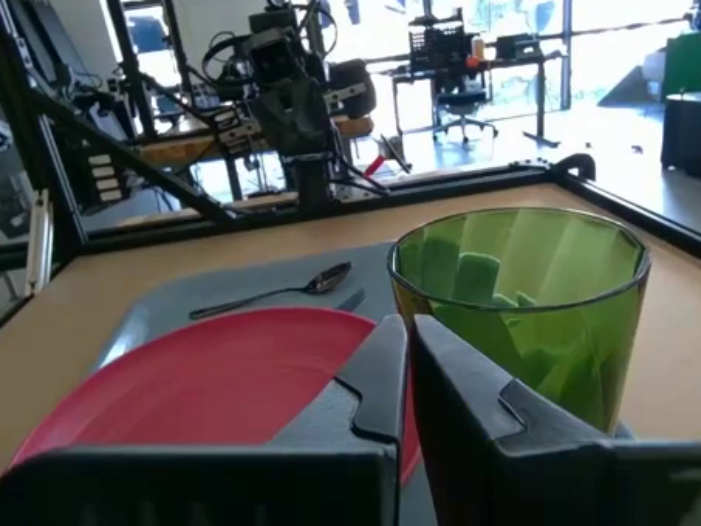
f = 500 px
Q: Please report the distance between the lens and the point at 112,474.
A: 34 millimetres
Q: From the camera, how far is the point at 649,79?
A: 3912 millimetres
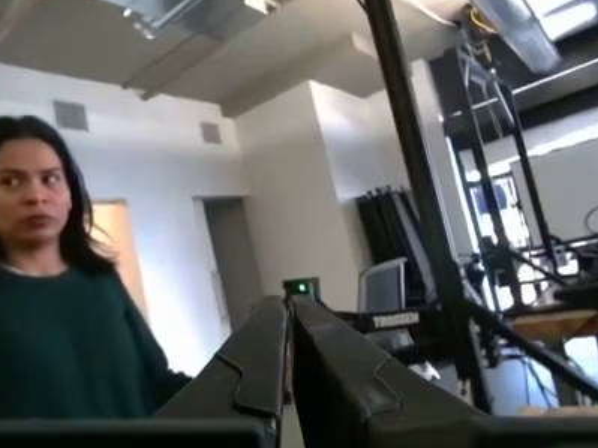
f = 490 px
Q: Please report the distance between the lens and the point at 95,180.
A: 3923 millimetres
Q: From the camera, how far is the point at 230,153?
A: 5220 millimetres
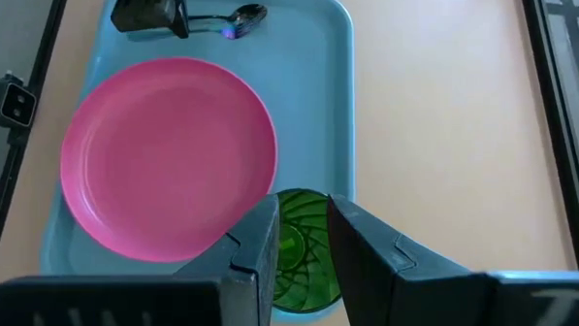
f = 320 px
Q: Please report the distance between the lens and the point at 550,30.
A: 516 millimetres
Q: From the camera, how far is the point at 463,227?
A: 421 millimetres
